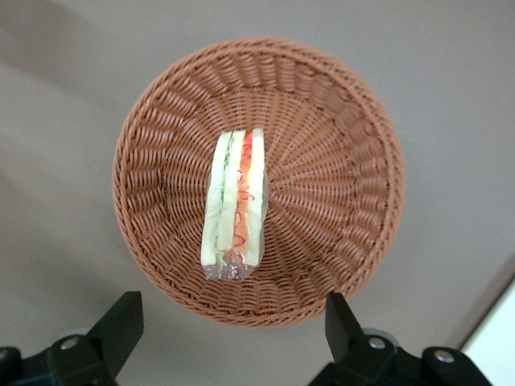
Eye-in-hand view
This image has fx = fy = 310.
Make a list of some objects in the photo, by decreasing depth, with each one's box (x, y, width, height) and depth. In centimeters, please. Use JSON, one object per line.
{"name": "brown wicker basket", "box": [113, 38, 291, 289], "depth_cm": 34.5}
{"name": "wrapped sandwich", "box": [201, 129, 66, 150], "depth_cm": 25.3}

